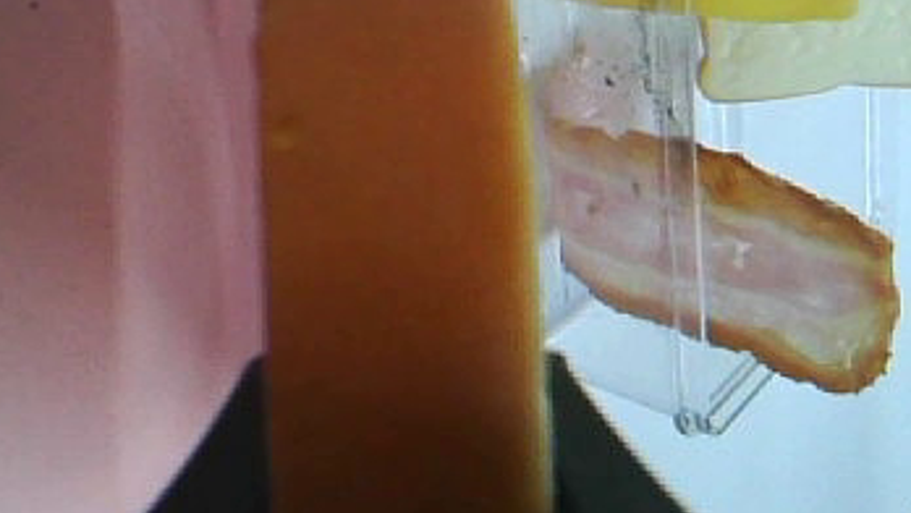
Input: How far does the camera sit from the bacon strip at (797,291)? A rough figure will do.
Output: 26 cm
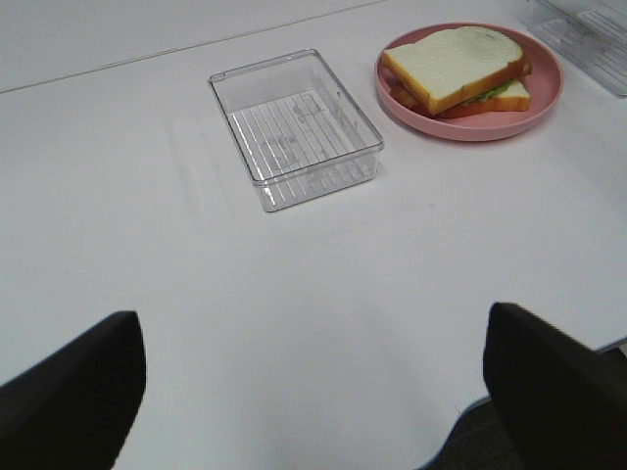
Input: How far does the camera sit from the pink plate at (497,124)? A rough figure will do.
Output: 54 cm
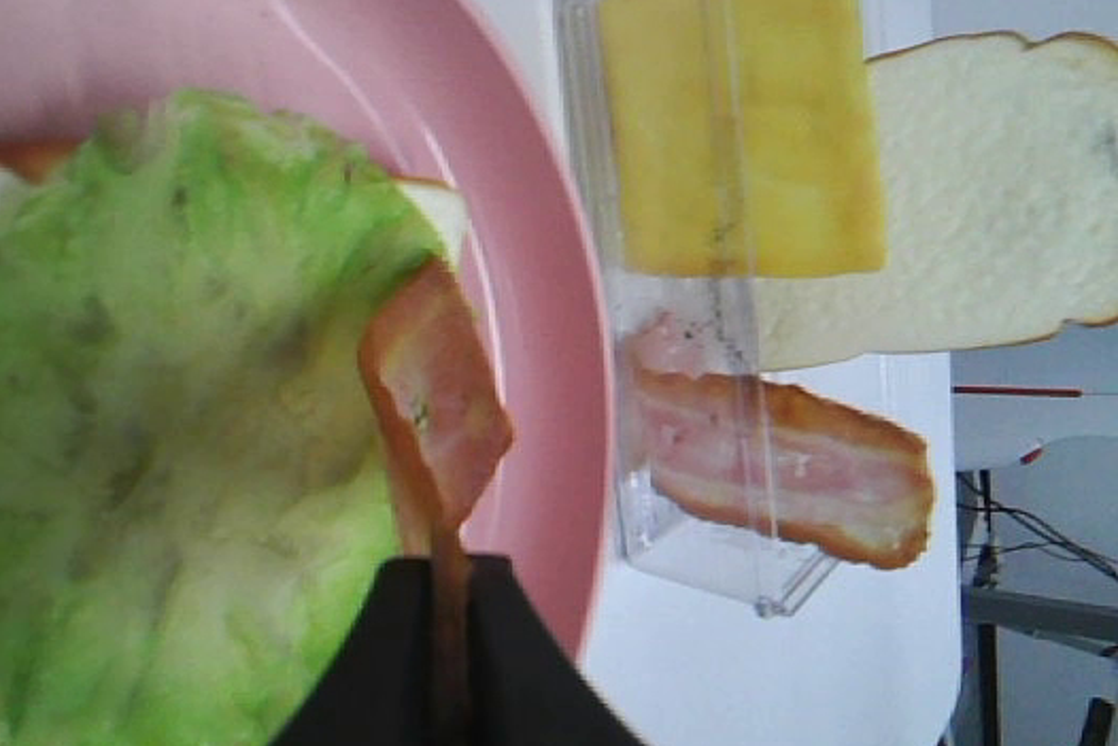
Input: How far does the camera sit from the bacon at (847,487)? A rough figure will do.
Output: 27 cm
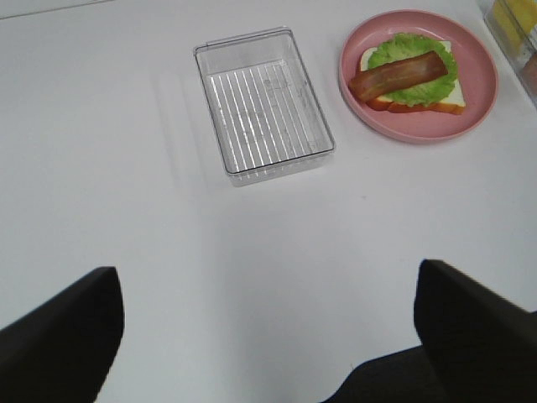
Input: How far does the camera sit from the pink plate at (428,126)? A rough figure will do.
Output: 55 cm
